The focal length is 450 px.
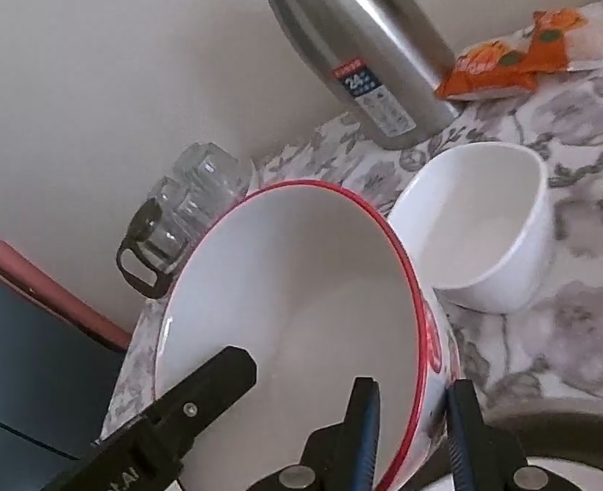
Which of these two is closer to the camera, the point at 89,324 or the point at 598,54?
the point at 598,54

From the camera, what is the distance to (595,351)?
0.675 feet

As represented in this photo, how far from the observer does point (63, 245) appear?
127.4 cm

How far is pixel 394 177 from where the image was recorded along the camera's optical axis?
450mm

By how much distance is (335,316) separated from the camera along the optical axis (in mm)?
173

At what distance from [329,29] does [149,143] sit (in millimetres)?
540

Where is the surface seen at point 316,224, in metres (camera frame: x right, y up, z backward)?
(0.005, 0.007, -0.158)

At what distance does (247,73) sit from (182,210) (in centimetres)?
22.3

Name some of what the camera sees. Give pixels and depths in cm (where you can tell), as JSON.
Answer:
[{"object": "thermos", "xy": [354, 48], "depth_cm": 39.5}, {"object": "glasses", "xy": [193, 196]}, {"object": "square bowl", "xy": [479, 225], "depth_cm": 32.4}]

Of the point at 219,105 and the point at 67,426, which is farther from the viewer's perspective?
the point at 67,426

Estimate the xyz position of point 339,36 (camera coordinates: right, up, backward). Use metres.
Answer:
(0.027, 0.196, -0.394)

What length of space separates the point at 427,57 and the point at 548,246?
0.797ft

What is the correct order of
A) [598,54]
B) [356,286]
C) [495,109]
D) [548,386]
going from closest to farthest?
[356,286] < [548,386] < [598,54] < [495,109]

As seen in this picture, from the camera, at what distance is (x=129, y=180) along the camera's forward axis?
934mm

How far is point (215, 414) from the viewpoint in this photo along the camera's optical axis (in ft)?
0.501

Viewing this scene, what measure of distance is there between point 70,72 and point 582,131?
32.89 inches

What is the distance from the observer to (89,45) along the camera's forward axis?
26.80 inches

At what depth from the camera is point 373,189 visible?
18.25 inches
